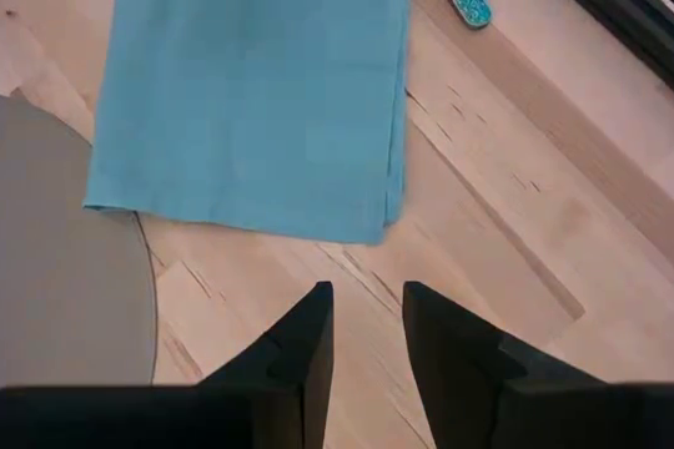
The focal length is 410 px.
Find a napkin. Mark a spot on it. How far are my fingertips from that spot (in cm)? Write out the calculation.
Where the fingertips would meet: at (367, 297), depth: about 10.9 cm
Napkin: at (258, 112), depth: about 29.3 cm
Forward = object depth - fingertip depth = 29.3 - 10.9 = 18.4 cm
Right of the fingertips: about -6.1 cm
Down from the fingertips: about -10.2 cm
Straight-line distance = sqrt(forward^2 + right^2 + down^2) = sqrt(18.4^2 + (-6.1)^2 + (-10.2)^2) = 21.9 cm
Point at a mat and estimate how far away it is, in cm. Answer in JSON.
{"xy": [28, 250], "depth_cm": 29.9}
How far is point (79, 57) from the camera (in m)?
0.316
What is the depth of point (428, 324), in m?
0.084
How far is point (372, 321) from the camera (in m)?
0.266
